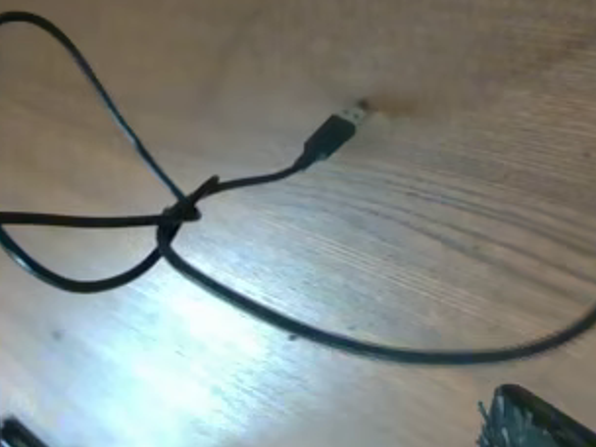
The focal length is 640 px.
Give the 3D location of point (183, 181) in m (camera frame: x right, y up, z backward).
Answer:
(-0.077, 0.028, -0.418)

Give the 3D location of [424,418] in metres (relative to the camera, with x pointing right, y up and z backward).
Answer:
(0.065, -0.101, -0.344)

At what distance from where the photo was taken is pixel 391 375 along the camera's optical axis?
1.154 ft

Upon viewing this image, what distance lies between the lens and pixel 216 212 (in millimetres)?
406

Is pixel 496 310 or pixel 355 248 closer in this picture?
pixel 496 310

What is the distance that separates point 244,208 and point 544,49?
193 mm

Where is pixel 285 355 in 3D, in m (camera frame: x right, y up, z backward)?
(-0.009, -0.080, -0.395)

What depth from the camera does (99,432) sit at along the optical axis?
539mm

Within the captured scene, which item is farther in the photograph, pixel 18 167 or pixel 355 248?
pixel 18 167

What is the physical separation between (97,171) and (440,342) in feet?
0.93

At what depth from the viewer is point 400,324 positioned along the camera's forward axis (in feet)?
1.12

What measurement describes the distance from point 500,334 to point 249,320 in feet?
0.52

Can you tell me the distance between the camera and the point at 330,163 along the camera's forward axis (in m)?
0.35

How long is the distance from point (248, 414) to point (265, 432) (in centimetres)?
1.6

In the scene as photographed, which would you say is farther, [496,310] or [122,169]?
[122,169]

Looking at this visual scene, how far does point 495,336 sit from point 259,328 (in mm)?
148

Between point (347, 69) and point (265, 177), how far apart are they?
0.274ft

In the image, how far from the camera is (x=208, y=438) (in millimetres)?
452

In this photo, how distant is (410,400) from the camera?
34.8 cm

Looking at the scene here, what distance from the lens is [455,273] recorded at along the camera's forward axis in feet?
1.04

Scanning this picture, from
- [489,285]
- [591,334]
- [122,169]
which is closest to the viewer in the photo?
[591,334]

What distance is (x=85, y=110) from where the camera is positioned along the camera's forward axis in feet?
1.54

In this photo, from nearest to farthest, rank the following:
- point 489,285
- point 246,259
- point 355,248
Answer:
1. point 489,285
2. point 355,248
3. point 246,259
